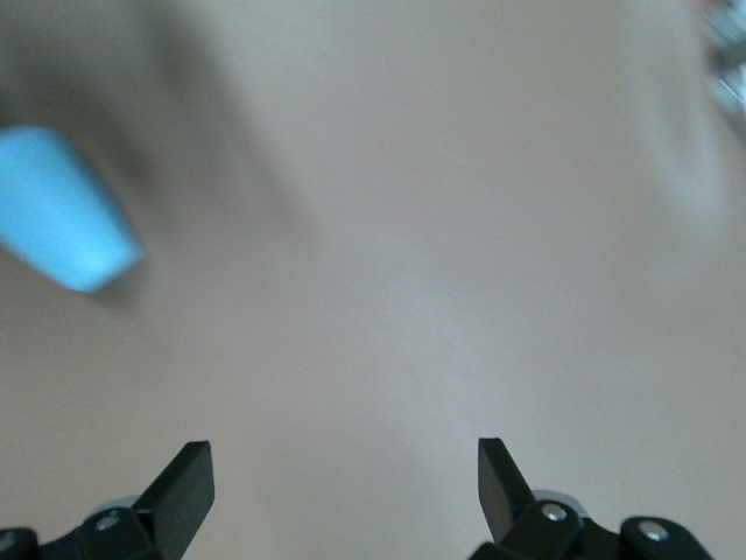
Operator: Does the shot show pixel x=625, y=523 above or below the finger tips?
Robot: below
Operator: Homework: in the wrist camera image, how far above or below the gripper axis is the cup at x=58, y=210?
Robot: up: 9.1 centimeters
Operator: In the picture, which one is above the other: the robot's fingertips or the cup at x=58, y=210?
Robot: the cup at x=58, y=210
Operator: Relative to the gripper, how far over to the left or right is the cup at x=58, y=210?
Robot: left: 20.1 centimeters
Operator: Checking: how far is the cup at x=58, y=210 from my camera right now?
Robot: 30.1 centimeters
